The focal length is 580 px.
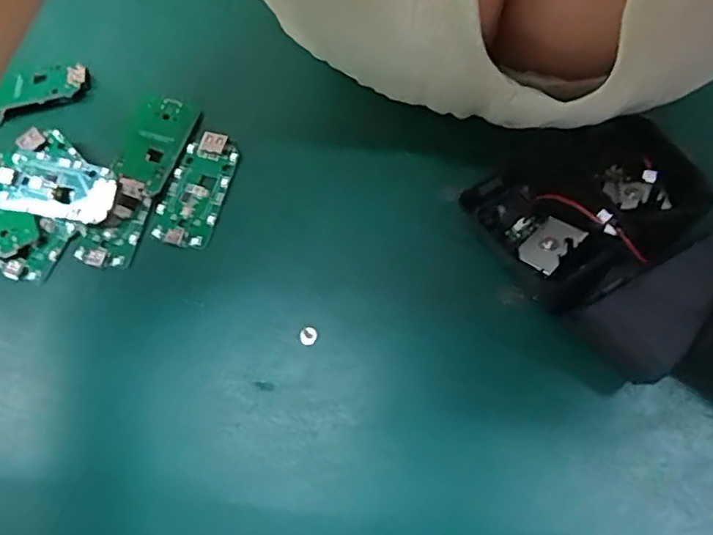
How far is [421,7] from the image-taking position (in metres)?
0.209

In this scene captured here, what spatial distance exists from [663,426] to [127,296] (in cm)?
28.6

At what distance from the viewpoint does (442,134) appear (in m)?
0.312

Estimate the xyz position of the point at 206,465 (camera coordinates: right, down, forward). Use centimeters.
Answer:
(-8.4, 11.0, 32.4)

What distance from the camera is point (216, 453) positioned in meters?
0.326

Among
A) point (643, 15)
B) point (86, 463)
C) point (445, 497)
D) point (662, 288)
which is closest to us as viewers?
point (643, 15)

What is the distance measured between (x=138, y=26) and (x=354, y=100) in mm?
135

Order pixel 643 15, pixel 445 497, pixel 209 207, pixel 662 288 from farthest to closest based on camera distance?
pixel 209 207
pixel 445 497
pixel 662 288
pixel 643 15

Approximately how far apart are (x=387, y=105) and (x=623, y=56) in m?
0.156

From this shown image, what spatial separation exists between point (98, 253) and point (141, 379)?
90 millimetres

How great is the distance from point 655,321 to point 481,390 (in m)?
0.086

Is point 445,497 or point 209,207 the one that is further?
point 209,207

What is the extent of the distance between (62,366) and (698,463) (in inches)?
12.74

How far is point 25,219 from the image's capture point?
29.7cm

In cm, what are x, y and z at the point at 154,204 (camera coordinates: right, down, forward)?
(-10.3, -3.2, 29.8)

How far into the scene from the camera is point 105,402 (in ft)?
1.107

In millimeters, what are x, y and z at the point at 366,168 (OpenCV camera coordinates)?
(6, -55, 325)

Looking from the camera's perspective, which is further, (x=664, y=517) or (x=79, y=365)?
(x=79, y=365)

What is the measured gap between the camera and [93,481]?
323 millimetres

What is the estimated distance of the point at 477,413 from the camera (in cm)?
27.4

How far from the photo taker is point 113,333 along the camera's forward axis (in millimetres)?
344

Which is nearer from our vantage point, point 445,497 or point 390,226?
point 445,497

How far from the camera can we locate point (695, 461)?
232 millimetres
